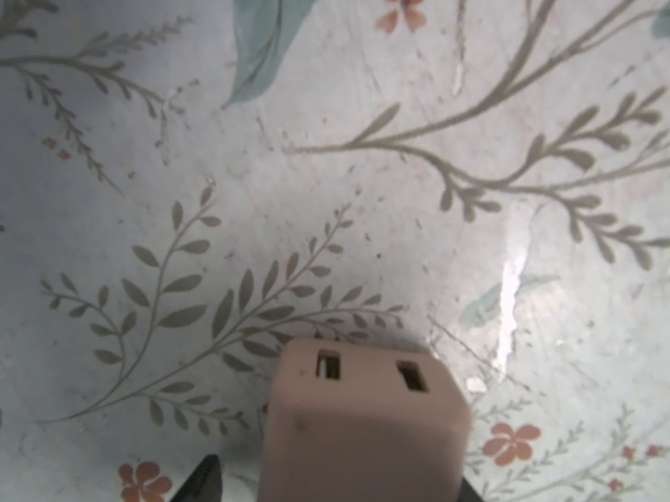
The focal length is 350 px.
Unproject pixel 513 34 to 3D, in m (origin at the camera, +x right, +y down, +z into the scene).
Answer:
(0.036, -0.040, 0.075)

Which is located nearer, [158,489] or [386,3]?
[386,3]

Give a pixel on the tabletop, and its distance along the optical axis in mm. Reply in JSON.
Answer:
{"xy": [93, 177], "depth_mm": 80}

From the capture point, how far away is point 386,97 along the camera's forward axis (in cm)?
7.7

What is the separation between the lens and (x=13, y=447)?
96 mm

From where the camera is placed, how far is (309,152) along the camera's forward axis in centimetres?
7.9

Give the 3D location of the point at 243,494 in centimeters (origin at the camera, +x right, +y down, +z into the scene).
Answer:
(-2.7, 6.7, 9.8)

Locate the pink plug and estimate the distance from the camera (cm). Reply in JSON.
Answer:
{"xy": [364, 450], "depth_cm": 6.4}

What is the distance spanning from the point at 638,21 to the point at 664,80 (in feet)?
0.041

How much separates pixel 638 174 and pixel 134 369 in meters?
0.128

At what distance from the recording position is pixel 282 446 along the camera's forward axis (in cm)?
6.5

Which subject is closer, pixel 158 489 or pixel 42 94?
pixel 42 94

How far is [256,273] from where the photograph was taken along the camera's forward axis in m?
0.085

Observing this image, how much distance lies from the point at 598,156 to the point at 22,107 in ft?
0.414

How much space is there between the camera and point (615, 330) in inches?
3.42

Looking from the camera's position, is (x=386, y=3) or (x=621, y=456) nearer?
(x=386, y=3)

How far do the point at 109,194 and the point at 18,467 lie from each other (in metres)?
0.084

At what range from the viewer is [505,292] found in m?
0.085

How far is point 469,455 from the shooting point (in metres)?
0.094
